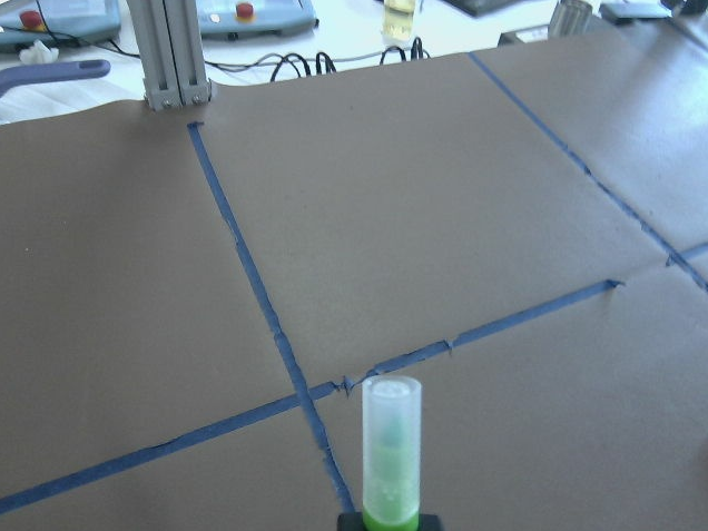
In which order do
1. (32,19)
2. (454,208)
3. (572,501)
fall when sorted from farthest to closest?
(32,19) → (454,208) → (572,501)

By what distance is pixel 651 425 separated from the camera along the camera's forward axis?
393 mm

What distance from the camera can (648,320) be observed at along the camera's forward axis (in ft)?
1.507

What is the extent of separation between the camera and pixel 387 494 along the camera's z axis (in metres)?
0.147

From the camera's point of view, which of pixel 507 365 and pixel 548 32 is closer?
pixel 507 365

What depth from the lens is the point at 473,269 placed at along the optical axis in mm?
478

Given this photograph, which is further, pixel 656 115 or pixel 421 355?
pixel 656 115

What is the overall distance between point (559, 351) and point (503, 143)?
0.281 metres

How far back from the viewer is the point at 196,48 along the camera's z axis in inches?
21.29

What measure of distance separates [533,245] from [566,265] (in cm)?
3.5

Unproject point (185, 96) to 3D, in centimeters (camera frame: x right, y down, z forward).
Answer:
(-18.6, -18.7, 57.4)

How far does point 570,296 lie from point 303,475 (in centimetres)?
28.4

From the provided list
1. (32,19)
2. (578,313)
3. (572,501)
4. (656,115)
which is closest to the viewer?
(572,501)

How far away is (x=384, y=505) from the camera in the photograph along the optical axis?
0.148m

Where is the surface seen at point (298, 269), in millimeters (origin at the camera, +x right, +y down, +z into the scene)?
(-49, 4, 458)

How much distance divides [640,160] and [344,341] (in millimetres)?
440

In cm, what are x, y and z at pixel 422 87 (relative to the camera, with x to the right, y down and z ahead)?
(8.8, -23.0, 67.0)

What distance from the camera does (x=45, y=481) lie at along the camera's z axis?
327 mm

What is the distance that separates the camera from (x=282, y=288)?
443mm

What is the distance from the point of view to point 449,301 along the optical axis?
45.2 centimetres

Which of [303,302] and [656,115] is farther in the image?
[656,115]

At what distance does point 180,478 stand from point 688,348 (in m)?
0.420

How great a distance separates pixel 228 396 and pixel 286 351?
56 millimetres
